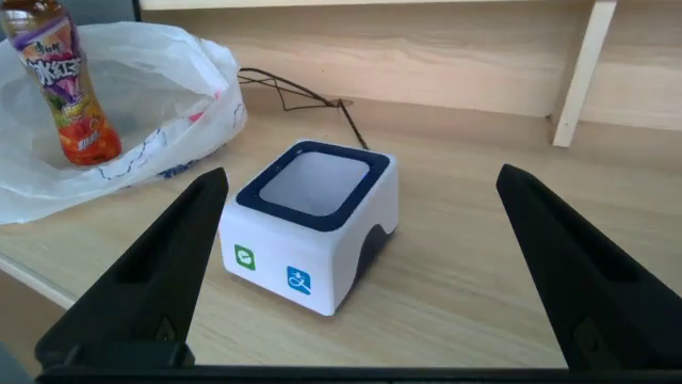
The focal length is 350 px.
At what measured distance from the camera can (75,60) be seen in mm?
410

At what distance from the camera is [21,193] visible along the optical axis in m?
0.361

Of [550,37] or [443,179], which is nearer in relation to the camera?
[443,179]

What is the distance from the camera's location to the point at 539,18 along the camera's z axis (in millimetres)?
459

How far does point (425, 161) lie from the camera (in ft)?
1.374

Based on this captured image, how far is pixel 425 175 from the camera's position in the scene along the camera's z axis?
0.392 meters

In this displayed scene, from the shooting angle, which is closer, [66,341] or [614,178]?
[66,341]

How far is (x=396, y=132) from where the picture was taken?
500 mm

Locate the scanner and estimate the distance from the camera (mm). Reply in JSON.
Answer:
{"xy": [314, 223], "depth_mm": 223}

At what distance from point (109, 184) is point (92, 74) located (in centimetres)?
22.9

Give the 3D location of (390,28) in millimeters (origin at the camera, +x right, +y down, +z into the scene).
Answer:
(83, -267, 562)

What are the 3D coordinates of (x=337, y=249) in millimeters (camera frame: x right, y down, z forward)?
(-1, 33, 208)

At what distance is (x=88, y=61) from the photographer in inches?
18.94

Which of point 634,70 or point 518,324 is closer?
point 518,324

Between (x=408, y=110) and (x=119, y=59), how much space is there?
0.438m

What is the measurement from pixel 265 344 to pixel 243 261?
2.27 inches

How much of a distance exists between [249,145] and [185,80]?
152 mm

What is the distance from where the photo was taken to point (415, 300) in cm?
24.9
